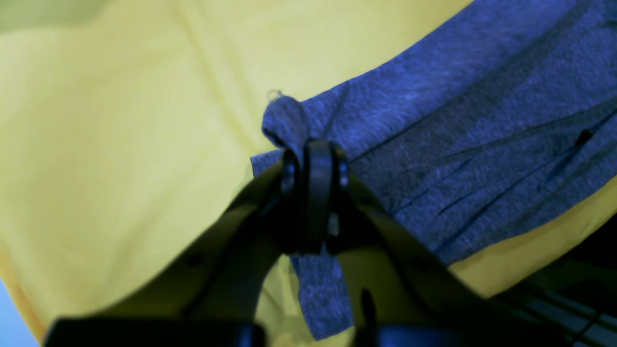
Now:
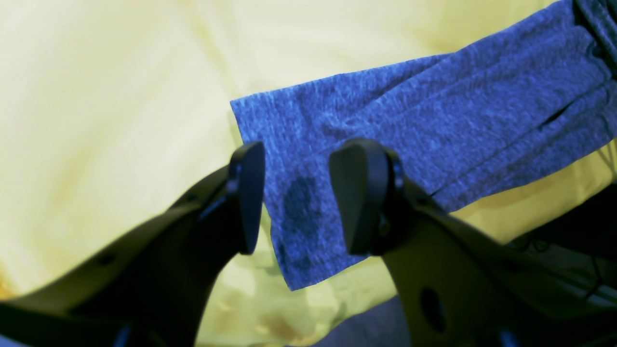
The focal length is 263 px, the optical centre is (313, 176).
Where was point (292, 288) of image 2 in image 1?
[317, 338]
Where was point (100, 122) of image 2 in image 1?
[150, 202]
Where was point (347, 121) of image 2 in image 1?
hidden
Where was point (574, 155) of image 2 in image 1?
[569, 203]
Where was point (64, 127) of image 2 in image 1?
[120, 209]
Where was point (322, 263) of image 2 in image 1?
[343, 316]
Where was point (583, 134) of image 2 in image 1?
[577, 183]
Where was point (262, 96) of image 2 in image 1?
hidden
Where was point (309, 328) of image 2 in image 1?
out of view
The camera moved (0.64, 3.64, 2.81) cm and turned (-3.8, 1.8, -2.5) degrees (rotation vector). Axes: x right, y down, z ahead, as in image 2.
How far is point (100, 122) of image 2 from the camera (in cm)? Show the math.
Match in image 1: (150, 202)
Lens distortion: small
Without the rotation = (150, 202) rotated by (3.8, -1.8, 2.5) degrees = (138, 177)
Parallax in y = 177 − 122 = 55 px
Pixels from centre = 177 − 176 = 1 px
Depth = (focal length × move down − pixels from centre × move ahead) ÷ parallax = (263 × 3.64 − 1 × 2.81) ÷ 55 = (957.32 − 2.81) ÷ 55 = 954.51 ÷ 55 = 17.4 cm
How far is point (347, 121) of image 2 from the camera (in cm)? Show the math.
Match in image 1: hidden, so can't triangulate
Estimated depth ≈ 18.9 cm
